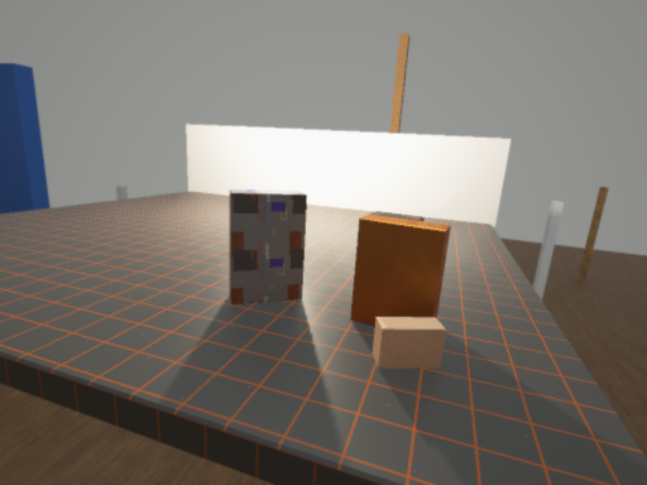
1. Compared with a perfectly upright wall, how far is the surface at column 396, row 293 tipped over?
around 0 degrees
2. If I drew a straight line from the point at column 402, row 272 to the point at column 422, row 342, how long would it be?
around 0.071 metres
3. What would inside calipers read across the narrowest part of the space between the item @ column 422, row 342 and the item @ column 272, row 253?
around 0.128 metres
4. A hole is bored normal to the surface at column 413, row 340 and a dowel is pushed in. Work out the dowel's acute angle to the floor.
around 0 degrees
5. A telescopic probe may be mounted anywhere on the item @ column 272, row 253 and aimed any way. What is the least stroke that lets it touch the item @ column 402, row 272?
around 0.067 metres
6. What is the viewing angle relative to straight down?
around 76 degrees
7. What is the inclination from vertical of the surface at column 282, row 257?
around 0 degrees
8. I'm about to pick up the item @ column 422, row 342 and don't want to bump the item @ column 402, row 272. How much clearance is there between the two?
around 0.023 metres
